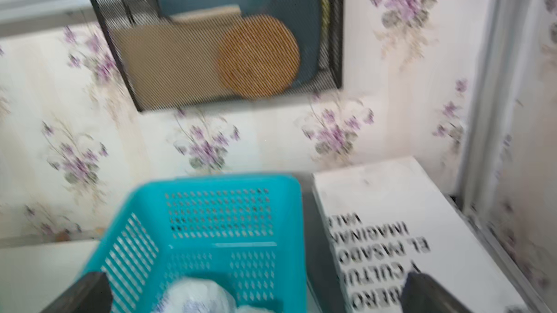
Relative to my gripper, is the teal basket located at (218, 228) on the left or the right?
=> Left.
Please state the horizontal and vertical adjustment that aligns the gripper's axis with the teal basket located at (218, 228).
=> 55 mm to the left and 290 mm down.
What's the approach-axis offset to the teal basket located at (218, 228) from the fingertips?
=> 305 mm.
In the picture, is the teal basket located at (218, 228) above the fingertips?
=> Yes.
